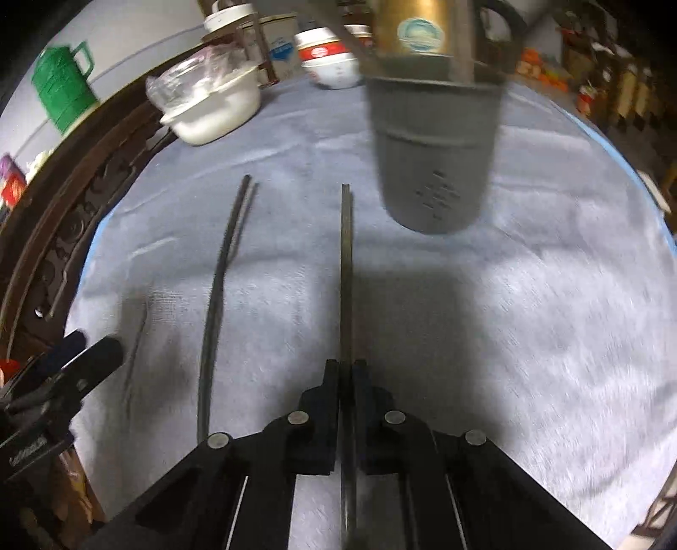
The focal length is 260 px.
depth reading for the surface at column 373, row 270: 15 cm.
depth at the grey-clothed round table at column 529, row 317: 12 cm.
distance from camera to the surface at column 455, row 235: 15 cm.
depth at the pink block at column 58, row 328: Not in the image.
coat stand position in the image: No coat stand in view.
